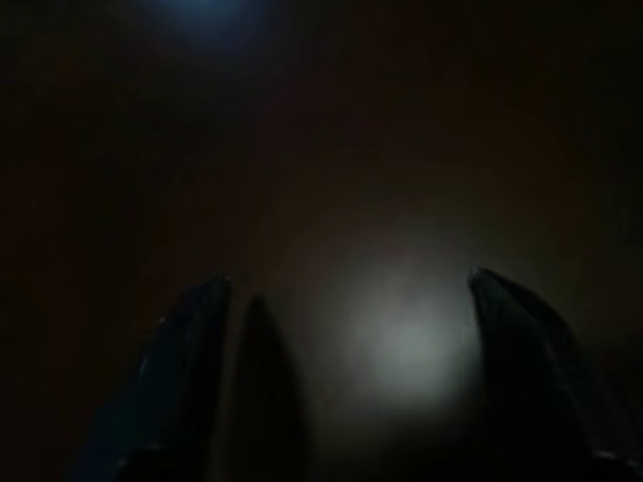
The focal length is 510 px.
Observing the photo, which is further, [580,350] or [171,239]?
[171,239]

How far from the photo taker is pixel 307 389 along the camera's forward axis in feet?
0.36

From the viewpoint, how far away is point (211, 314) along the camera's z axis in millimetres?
85

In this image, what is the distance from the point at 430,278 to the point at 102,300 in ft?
0.27

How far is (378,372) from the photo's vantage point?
109 millimetres

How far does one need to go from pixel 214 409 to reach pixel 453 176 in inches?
2.83

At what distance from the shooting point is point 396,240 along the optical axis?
11.7cm

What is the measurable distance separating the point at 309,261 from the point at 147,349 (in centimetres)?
5.5

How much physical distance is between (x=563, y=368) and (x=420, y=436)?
3.7cm

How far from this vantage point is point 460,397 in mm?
101

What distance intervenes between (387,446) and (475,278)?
4.0cm

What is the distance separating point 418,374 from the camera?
0.347 feet

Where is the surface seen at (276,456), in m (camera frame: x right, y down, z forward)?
(-0.009, 0.044, 0.107)

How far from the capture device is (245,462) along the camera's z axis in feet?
0.35

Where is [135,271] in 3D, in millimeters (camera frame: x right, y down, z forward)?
(-47, 8, 130)

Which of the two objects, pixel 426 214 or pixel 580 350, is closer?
pixel 580 350

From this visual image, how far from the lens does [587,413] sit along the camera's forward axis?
0.07 m

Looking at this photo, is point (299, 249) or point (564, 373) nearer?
point (564, 373)

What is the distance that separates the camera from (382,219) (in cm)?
11.9

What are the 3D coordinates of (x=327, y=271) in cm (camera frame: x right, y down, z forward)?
(0.1, 0.7, 11.9)

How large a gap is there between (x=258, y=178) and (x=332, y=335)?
0.04 metres
